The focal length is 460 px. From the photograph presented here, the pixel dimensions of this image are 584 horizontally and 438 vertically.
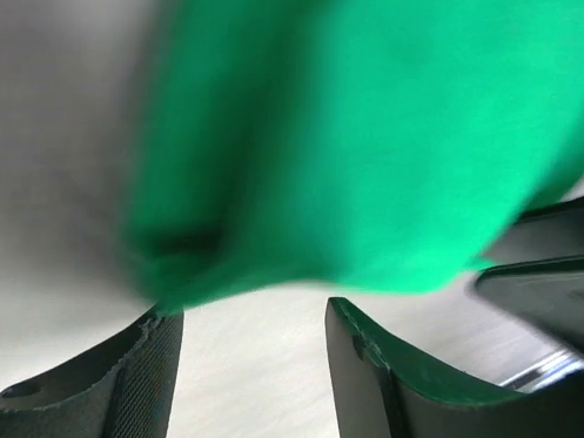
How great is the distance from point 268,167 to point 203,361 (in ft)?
0.29

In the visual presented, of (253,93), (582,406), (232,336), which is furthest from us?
(232,336)

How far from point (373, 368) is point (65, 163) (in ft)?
0.26

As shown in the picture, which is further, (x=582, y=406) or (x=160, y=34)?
(x=160, y=34)

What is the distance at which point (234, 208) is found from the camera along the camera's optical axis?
13.1 cm

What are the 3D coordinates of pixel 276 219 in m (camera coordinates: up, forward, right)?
(0.000, 0.133, -0.005)

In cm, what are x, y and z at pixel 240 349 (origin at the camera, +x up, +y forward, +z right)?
(-5.3, 18.5, -2.1)

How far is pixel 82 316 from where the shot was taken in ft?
0.42

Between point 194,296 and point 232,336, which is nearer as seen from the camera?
point 194,296

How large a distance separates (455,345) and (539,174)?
0.644ft

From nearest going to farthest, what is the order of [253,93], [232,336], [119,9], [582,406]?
1. [582,406]
2. [119,9]
3. [253,93]
4. [232,336]

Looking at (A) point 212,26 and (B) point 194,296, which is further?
(B) point 194,296

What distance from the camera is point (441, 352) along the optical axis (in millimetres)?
334

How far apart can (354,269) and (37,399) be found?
11.1 centimetres

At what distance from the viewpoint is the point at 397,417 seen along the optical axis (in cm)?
7.3

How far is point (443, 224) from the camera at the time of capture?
0.551ft

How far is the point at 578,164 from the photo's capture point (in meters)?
0.19

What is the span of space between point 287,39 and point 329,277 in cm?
7.9

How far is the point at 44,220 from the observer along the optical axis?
10.6 cm

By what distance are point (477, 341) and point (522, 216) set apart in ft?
0.62

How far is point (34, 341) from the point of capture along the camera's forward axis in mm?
124

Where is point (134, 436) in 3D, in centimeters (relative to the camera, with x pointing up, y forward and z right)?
(-4.2, 8.5, -3.0)

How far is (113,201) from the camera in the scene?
0.375 ft
